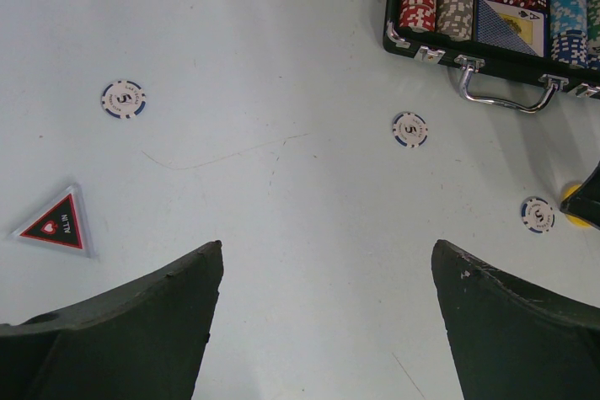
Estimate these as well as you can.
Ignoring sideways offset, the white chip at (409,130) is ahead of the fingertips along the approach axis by 23.9 cm.
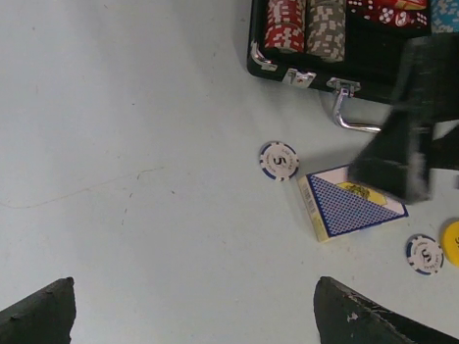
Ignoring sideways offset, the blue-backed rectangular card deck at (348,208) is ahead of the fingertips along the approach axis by 19.2 cm.
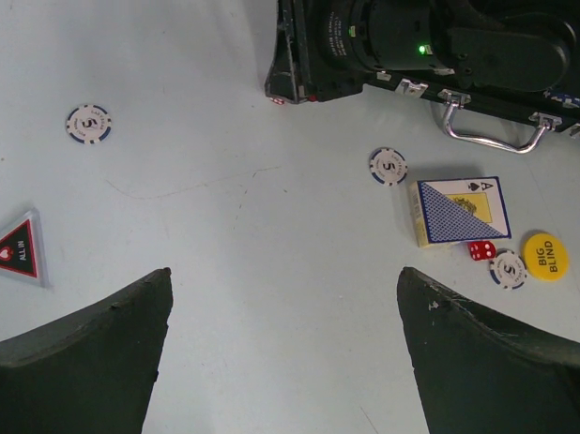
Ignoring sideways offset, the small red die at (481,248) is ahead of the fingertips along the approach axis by 16.1 cm.
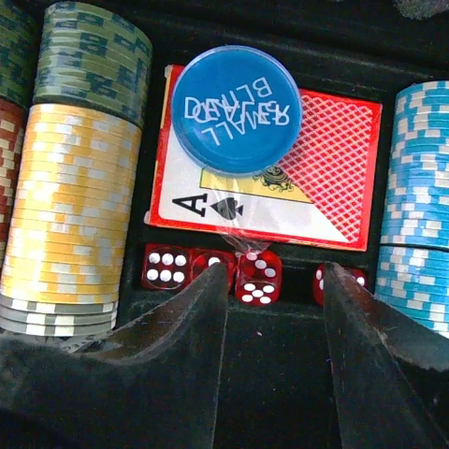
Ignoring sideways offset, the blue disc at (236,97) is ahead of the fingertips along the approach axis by 5.6 cm.
